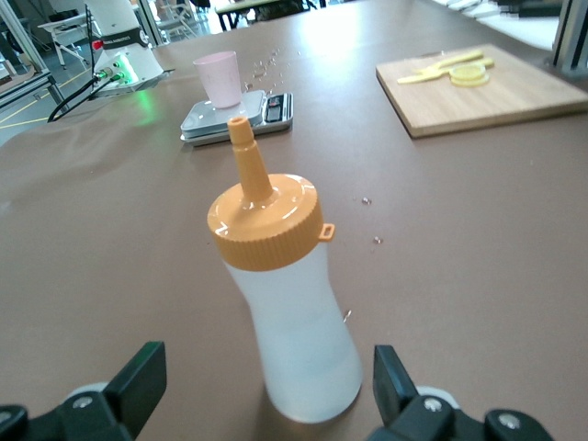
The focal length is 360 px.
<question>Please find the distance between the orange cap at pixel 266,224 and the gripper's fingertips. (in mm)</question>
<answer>61 mm</answer>
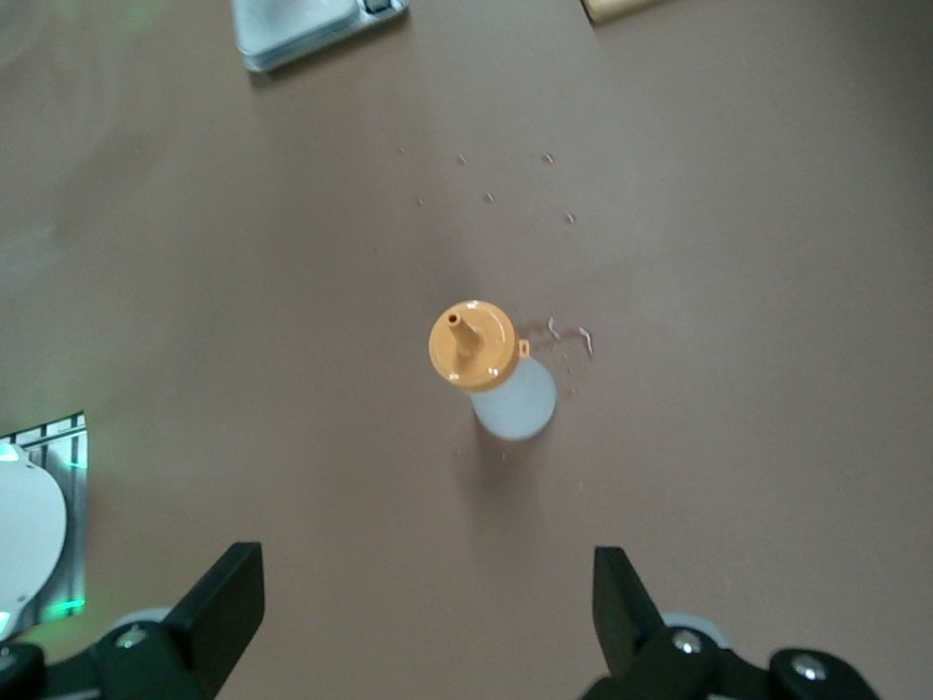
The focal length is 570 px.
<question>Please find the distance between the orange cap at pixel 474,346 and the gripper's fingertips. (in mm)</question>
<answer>179 mm</answer>
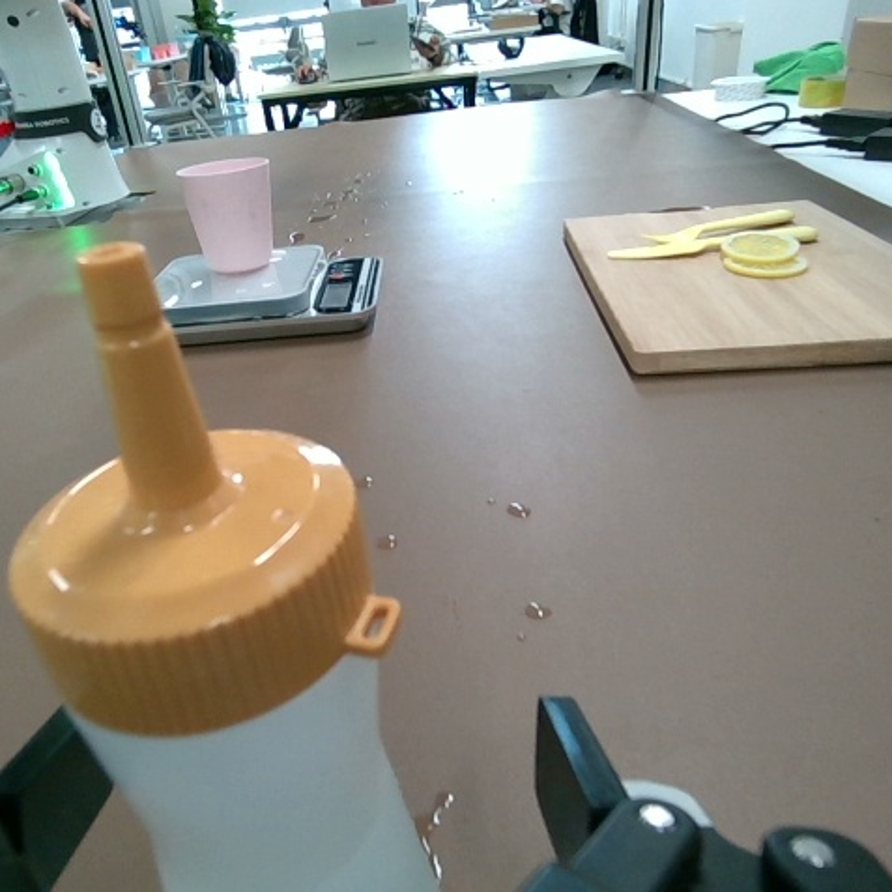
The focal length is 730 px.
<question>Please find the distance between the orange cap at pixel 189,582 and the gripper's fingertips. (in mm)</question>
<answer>83 mm</answer>
